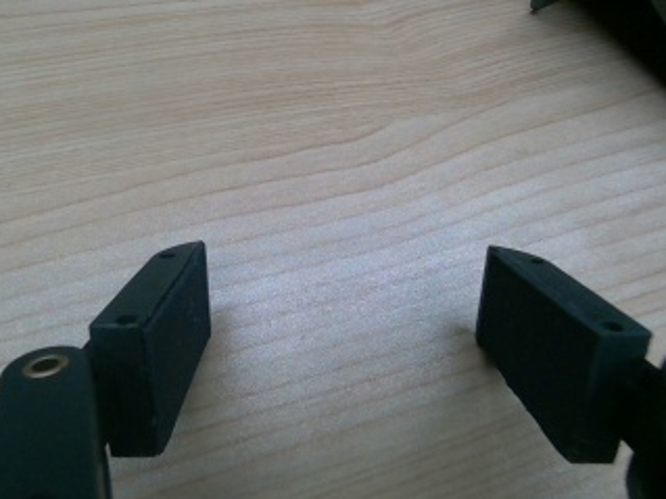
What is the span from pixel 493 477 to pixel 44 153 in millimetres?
146

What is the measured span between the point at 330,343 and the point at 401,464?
0.03 meters

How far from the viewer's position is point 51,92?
142mm

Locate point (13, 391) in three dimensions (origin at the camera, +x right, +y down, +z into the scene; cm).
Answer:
(-4.1, 1.8, 5.5)

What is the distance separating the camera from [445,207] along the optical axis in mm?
130

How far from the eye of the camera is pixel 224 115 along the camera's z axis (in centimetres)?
14.2

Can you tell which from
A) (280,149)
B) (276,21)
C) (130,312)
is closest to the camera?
(130,312)

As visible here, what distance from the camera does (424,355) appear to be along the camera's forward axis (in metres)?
0.11

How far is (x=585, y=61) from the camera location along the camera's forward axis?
0.16 meters

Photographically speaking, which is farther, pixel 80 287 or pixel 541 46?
pixel 541 46

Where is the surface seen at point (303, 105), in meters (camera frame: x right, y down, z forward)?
(-0.010, -0.046, 0.146)

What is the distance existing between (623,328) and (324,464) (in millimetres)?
62

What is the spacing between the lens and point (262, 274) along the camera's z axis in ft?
0.38

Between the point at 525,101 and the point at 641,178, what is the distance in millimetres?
42

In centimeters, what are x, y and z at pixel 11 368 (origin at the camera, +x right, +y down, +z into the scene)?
(-4.4, 1.6, 5.9)

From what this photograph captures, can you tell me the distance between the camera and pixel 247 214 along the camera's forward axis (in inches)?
4.91

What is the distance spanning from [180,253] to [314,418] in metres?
0.05

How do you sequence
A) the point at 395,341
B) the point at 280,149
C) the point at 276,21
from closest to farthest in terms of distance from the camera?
the point at 395,341 < the point at 280,149 < the point at 276,21

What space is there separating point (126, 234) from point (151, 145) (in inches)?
1.25

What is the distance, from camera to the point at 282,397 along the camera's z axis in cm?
10.2

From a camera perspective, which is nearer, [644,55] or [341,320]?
[341,320]

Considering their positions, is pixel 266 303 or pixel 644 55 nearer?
pixel 266 303

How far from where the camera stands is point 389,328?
11.2 centimetres
